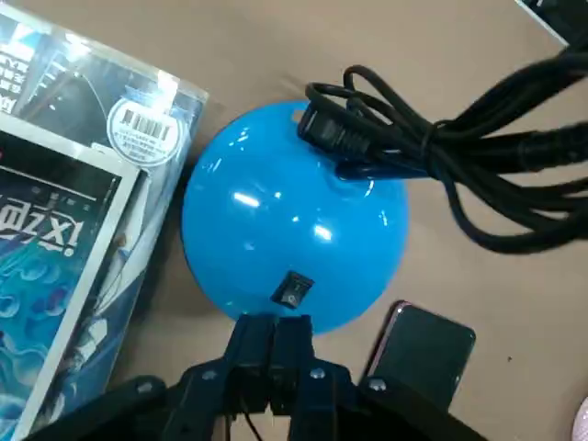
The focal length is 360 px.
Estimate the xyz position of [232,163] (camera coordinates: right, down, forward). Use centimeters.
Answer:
(-3.4, -3.3, 19.0)

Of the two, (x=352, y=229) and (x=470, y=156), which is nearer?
(x=470, y=156)

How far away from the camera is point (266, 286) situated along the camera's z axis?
7.99 inches

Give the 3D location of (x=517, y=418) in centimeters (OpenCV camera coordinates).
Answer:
(18.1, 16.0, 28.9)

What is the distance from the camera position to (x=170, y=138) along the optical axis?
0.18 metres

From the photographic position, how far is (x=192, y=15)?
0.19m

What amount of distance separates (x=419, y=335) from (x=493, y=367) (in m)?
0.08

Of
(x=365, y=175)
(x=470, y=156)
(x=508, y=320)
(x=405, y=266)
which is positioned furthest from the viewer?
(x=508, y=320)

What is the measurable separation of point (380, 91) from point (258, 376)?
0.381ft

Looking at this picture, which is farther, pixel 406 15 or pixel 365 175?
pixel 406 15

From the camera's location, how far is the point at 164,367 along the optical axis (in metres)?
0.20

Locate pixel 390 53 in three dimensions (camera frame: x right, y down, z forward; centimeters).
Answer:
(5.9, -10.9, 22.5)

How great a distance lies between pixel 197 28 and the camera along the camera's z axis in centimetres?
18.9

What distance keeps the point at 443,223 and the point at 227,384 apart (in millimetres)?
200

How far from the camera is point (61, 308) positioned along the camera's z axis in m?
0.17

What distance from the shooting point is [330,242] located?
210 millimetres

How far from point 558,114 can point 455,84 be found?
0.326 feet

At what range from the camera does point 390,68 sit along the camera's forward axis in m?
0.23

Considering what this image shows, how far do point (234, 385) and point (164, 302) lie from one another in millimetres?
103

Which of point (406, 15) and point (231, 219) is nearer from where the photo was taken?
point (231, 219)

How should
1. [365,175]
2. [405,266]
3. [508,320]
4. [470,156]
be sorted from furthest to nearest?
1. [508,320]
2. [405,266]
3. [365,175]
4. [470,156]

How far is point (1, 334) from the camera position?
0.534 feet

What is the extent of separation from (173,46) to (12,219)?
0.374ft
